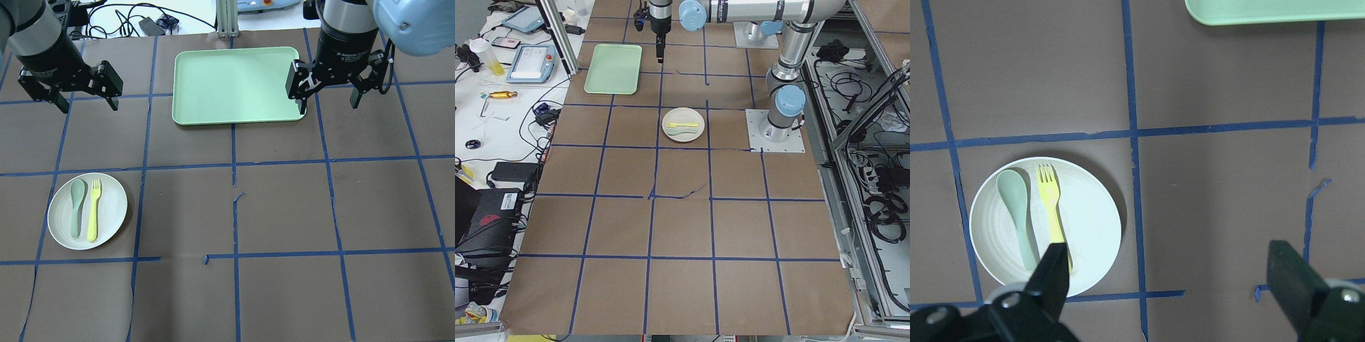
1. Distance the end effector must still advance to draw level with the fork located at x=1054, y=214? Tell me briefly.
About 278 millimeters.
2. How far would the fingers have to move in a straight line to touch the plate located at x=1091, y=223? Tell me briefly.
The plate located at x=1091, y=223 is 315 millimeters away.
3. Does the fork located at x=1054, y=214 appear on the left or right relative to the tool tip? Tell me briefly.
Confirmed: left.
